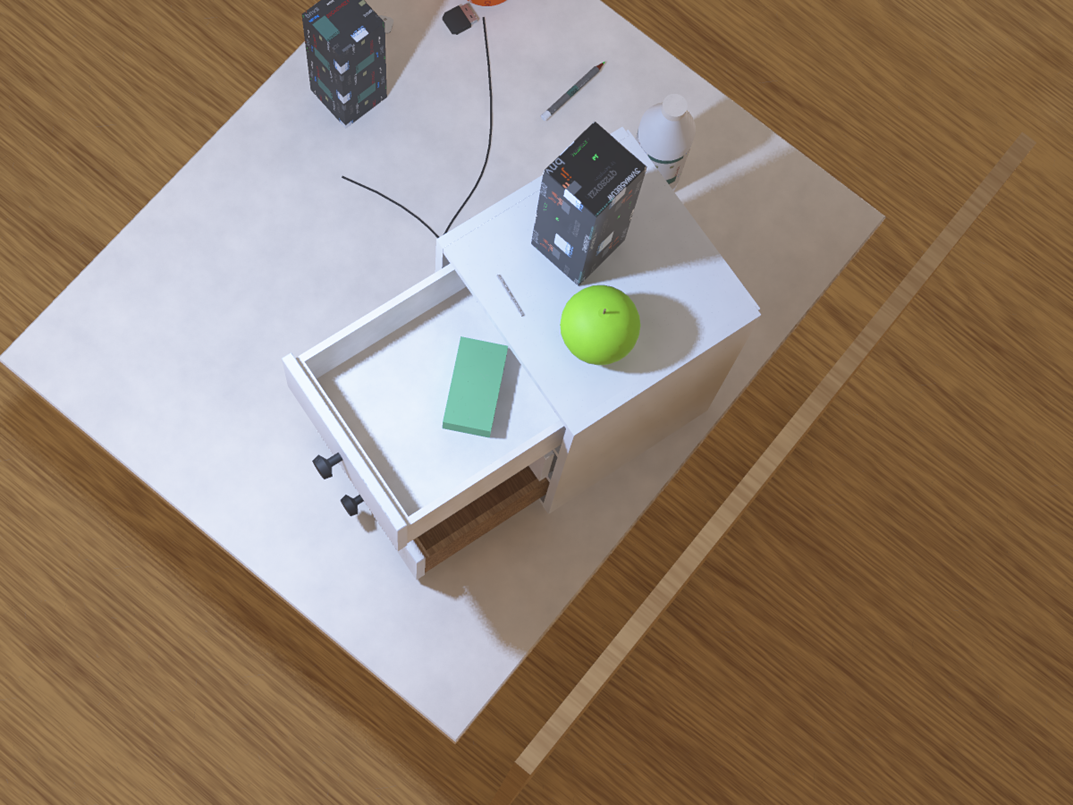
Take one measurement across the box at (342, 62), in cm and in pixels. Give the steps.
True size ≈ 10.4 cm
Edge pixels: (307, 67), (386, 58)
Size in pixels = sqrt((386 - 307)^2 + (67 - 58)^2) = 80 px
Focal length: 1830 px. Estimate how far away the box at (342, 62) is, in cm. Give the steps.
Distance from the camera = focal length * true size / size in pixels = 1830 * 10.4 / 80 = 237.9 cm
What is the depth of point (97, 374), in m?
2.269
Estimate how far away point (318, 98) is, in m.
2.391
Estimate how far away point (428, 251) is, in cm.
234.3
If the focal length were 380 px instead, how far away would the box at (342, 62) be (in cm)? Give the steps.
Distance from the camera = focal length * true size / size in pixels = 380 * 10.4 / 80 = 49.4 cm
